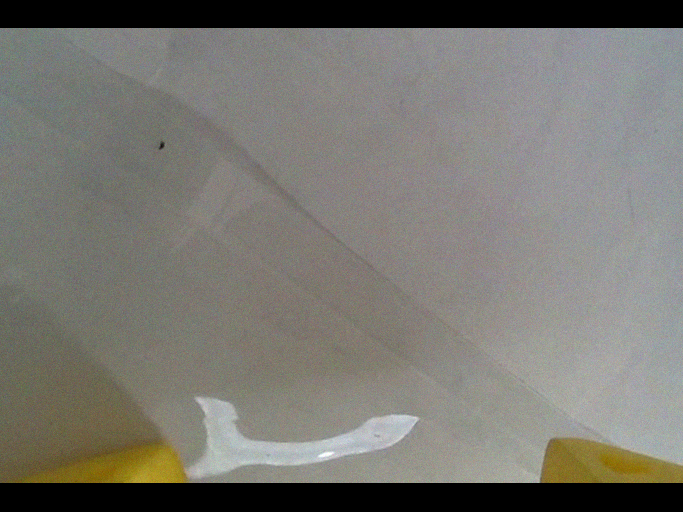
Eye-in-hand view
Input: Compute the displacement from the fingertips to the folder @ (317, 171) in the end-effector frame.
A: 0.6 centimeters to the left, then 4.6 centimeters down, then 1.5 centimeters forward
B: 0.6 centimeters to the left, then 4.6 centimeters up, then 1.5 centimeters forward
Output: B
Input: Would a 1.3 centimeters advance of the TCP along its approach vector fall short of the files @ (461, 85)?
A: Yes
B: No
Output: A
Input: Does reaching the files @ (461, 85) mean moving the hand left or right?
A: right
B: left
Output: A
